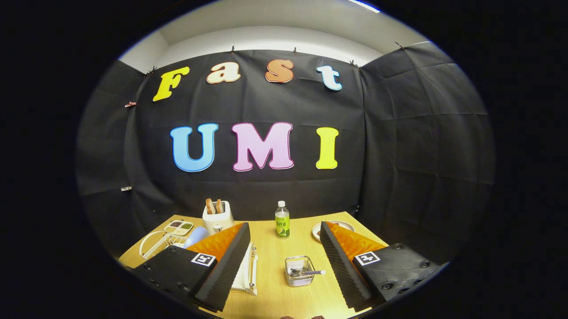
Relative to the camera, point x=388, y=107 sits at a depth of 0.767 meters.
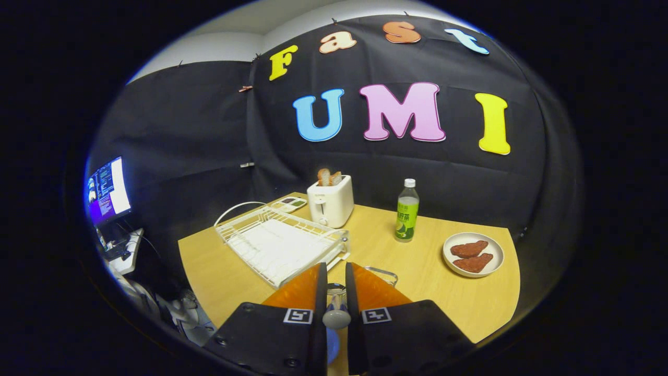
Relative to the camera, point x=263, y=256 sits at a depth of 0.447 meters.
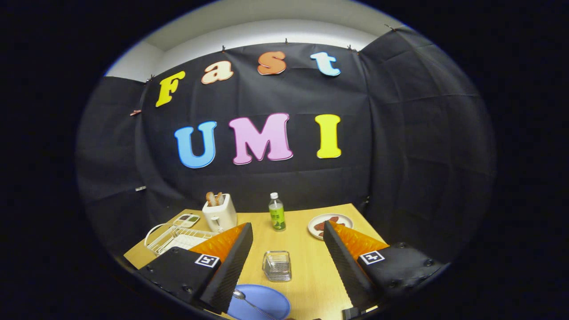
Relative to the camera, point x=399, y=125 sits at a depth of 0.657 meters.
